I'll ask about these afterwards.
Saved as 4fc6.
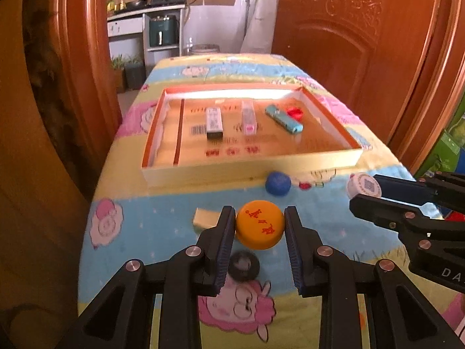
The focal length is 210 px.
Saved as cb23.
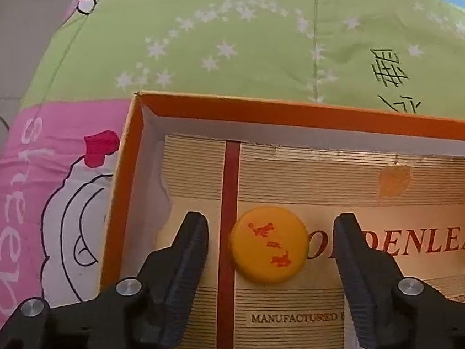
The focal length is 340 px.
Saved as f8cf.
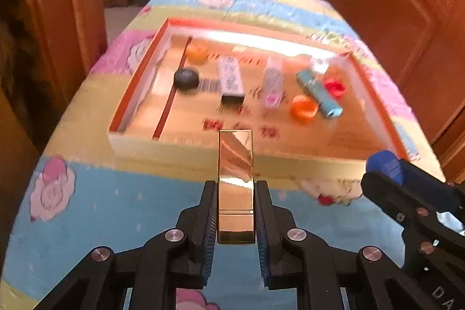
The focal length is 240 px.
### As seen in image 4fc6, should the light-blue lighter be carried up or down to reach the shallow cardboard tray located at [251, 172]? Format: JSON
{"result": "down"}

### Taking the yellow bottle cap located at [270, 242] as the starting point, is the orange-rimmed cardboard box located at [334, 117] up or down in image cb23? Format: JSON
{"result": "up"}

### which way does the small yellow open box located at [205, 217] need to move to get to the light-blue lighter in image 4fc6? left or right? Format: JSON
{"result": "right"}

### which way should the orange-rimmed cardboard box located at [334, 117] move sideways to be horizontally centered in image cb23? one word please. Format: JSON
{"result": "left"}

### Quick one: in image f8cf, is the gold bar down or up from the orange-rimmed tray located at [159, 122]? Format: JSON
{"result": "down"}

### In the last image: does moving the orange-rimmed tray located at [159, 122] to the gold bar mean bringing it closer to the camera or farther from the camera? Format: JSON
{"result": "closer"}

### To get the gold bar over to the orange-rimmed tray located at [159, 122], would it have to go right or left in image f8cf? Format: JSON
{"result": "left"}

